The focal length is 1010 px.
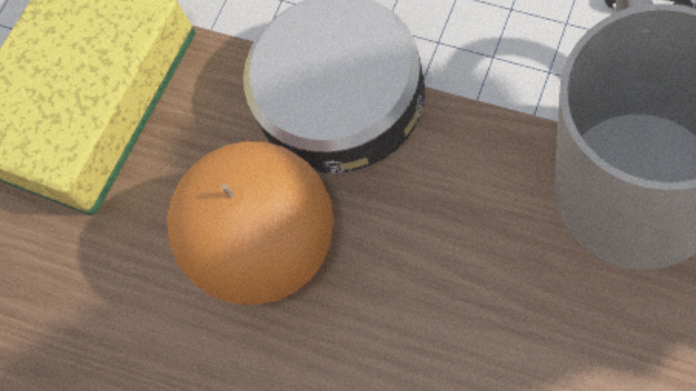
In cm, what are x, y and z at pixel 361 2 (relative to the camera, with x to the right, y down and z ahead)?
(0.6, -9.4, 48.8)

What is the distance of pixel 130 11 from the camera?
0.51m

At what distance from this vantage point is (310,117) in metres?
0.47

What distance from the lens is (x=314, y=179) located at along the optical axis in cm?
44.5

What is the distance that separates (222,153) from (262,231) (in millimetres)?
43

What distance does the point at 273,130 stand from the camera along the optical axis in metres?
0.47

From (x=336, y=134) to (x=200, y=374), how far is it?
12.5cm

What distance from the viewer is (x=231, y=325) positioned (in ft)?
1.56

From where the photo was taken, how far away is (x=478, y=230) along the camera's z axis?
473 mm

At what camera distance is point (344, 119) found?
46.6 cm

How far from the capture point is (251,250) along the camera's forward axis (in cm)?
42.3

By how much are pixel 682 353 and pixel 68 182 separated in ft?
0.95

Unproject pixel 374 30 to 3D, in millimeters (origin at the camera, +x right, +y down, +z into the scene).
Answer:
(13, -79, 481)
